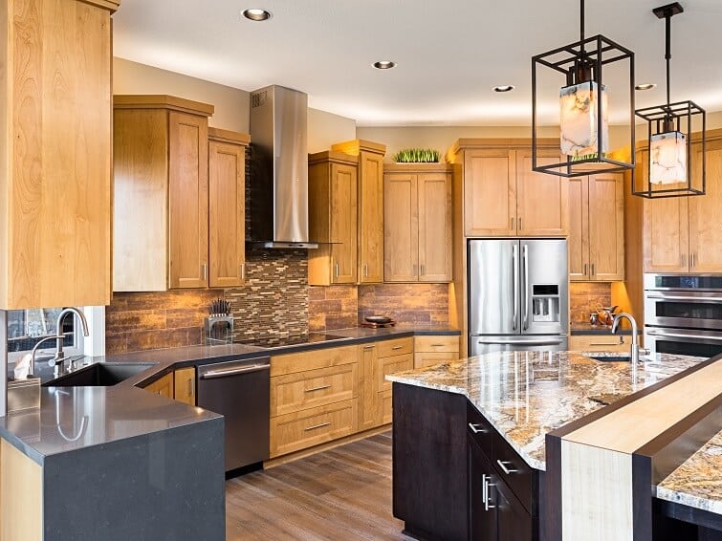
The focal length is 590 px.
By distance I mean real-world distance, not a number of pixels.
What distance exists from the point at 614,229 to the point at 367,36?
3.38 metres

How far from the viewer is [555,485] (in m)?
1.44

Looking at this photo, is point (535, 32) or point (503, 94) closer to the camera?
point (535, 32)

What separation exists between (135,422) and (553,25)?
318cm

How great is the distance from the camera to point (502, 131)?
6.09m

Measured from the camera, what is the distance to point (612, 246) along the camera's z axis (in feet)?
18.9

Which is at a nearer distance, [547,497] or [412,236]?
[547,497]

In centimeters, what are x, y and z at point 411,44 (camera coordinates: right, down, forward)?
(33, -148, 385)

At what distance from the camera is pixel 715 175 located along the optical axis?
201 inches

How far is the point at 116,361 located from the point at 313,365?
1.45 m

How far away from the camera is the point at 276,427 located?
13.8 ft

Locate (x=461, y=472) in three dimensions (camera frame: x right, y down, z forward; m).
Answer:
(0.46, 0.93, 2.70)

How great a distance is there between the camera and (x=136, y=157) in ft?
12.4

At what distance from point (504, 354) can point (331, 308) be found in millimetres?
2193

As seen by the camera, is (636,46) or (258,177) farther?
(258,177)

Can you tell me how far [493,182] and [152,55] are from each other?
306 centimetres

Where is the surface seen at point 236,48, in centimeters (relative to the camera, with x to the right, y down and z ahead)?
(-82, -147, 386)

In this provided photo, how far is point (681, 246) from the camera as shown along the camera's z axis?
17.1ft

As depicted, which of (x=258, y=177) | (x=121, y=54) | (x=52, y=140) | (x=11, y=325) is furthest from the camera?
(x=258, y=177)

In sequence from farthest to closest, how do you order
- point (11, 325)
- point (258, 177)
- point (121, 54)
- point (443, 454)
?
1. point (258, 177)
2. point (121, 54)
3. point (11, 325)
4. point (443, 454)

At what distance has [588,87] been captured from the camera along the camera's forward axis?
218cm

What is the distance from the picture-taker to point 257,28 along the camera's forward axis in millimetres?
3544

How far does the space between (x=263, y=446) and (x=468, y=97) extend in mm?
3337
